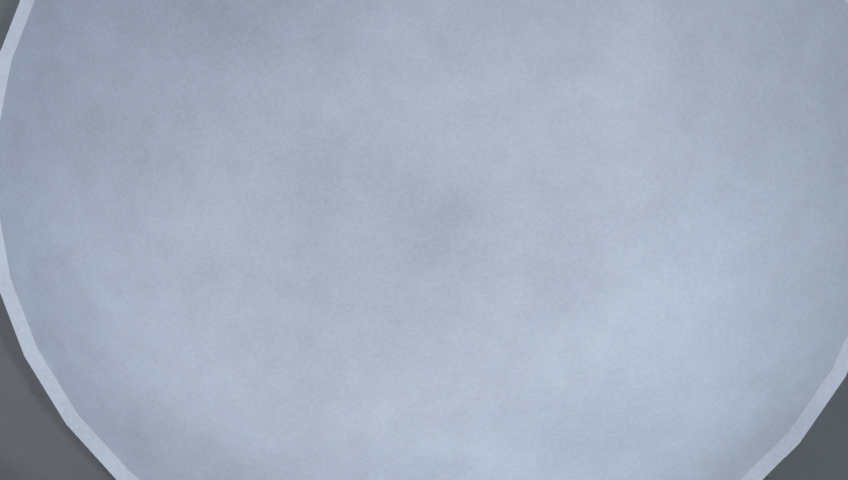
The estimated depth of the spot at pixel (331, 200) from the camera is 17.4 inches.
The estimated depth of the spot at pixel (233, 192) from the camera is 17.4 inches.
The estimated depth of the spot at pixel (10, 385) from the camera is 17.1 inches.
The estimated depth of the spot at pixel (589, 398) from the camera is 16.7 inches.
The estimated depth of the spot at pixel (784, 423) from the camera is 14.9 inches.
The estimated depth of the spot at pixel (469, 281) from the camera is 17.2 inches.
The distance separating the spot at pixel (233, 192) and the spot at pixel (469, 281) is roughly 2.3 inches.
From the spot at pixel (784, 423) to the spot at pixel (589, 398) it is 2.3 inches.
